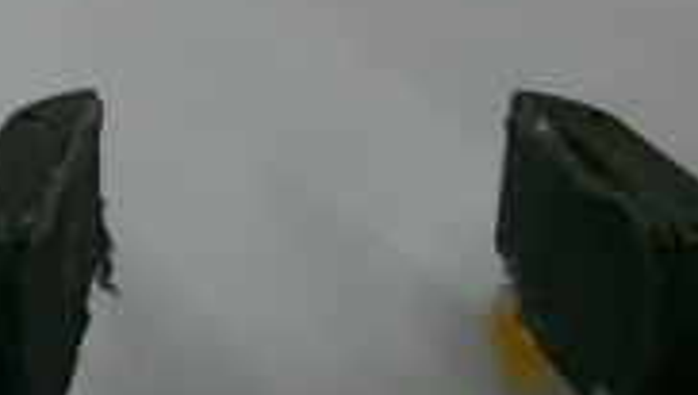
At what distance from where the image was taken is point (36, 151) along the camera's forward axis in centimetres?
8.1

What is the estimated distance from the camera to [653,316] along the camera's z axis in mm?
75

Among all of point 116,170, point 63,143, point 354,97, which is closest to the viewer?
point 63,143

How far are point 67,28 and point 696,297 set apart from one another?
6.89 inches

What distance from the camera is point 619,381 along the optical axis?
3.16 inches

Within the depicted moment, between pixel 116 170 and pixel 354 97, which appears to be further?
pixel 354 97

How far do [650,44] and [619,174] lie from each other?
0.536 ft

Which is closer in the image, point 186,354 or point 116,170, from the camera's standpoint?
point 186,354

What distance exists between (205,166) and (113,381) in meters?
0.053

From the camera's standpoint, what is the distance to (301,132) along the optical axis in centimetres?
19.7

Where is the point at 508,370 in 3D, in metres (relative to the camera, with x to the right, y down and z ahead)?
(0.029, 0.032, 0.168)

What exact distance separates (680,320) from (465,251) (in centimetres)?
10.8

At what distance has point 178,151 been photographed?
0.189 m

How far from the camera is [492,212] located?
19.0cm

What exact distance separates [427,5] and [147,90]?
3.22 inches

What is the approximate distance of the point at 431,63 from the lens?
0.711 feet

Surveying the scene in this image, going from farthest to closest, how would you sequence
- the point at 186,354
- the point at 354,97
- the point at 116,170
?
the point at 354,97 → the point at 116,170 → the point at 186,354

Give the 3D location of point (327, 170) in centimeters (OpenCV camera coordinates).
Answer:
(-0.5, -0.6, 19.1)

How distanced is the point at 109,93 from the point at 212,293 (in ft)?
0.198

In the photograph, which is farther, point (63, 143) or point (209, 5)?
point (209, 5)

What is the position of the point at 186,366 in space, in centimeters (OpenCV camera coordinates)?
(-3.1, 3.2, 15.9)

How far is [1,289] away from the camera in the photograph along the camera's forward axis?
6.8 centimetres

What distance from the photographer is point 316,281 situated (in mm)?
174
